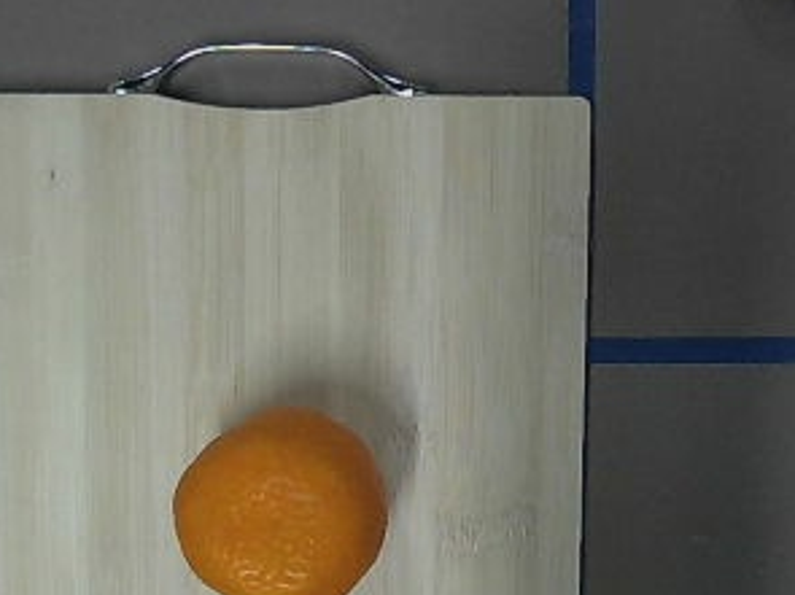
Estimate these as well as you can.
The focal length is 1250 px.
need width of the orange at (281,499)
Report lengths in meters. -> 0.070
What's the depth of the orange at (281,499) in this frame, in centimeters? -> 40.6
